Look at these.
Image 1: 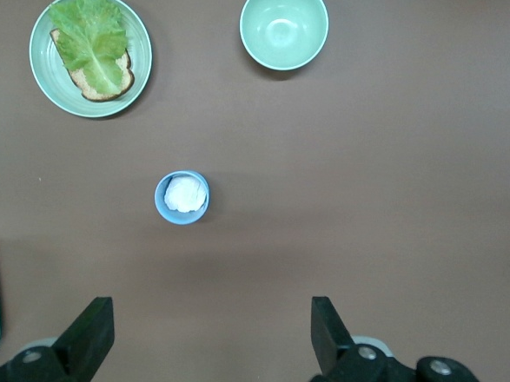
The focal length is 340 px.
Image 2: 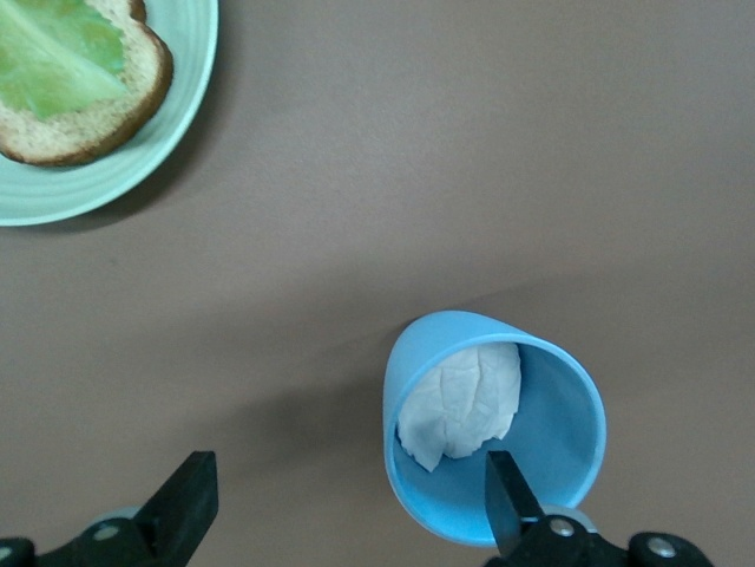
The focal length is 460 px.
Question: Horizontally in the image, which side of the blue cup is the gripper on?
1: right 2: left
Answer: 2: left

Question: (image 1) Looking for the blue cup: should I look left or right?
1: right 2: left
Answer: 2: left

